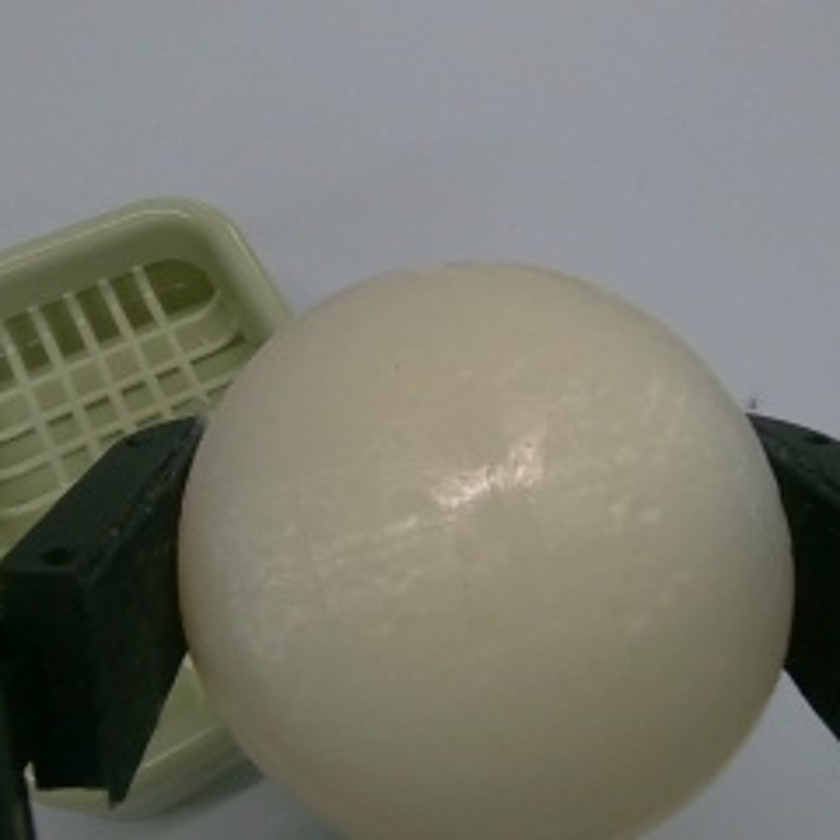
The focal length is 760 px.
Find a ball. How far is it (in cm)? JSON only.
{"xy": [484, 572], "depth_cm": 6.8}
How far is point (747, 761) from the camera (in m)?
0.162
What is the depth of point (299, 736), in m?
0.069
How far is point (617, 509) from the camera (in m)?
0.069
